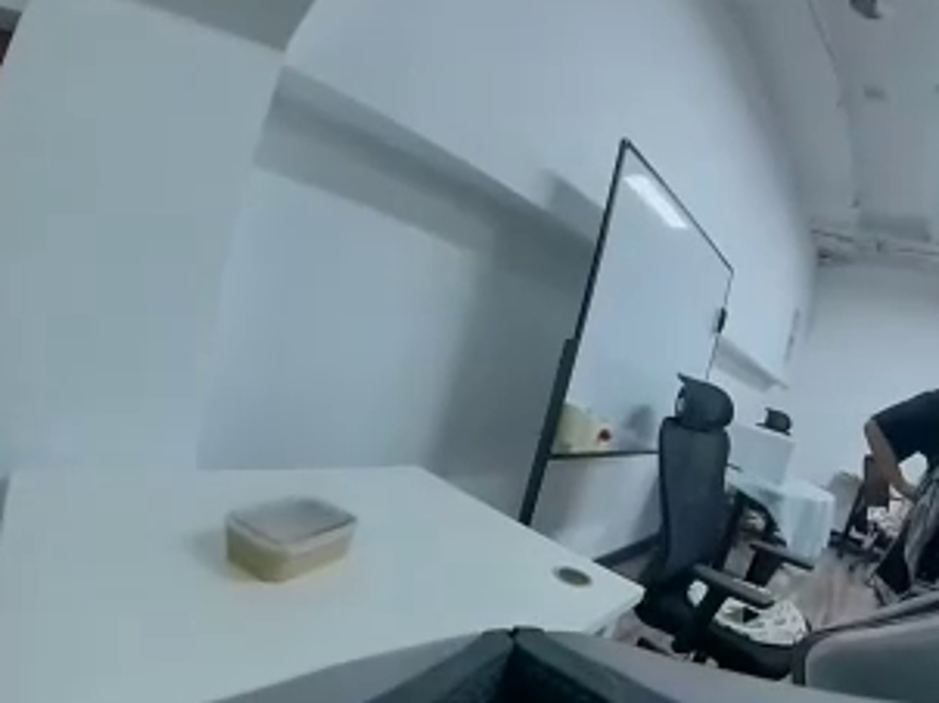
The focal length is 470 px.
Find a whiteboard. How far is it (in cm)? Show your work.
Pixel: (657, 300)
Edges: (622, 452), (679, 203)
Apparent span = √((679 - 622)² + (452 - 203)²) = 255 px
Actual span ≈ 85.8 cm
Distance = focal length × actual span / apparent span = 470 × 85.8 / 255 = 158.1 cm
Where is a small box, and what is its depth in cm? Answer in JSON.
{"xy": [284, 539], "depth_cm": 49.0}
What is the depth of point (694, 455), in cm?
146.6
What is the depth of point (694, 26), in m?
1.593
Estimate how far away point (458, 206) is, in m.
1.181
